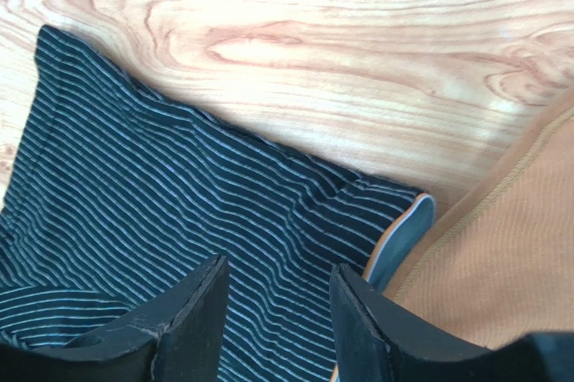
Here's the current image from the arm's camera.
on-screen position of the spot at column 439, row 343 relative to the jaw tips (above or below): Below
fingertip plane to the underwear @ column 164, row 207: 0.06 m
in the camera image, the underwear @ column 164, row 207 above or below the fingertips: Above
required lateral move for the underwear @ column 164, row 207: Left
